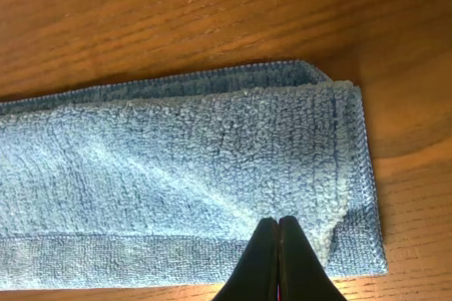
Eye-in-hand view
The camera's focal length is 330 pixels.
(1) Work out how far left or right the blue cloth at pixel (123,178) is from the claw.
Solution: Around 74mm to the left.
(2) How far forward along the approach axis does the blue cloth sit relative to the gripper's fingertips?
Solution: 61mm.
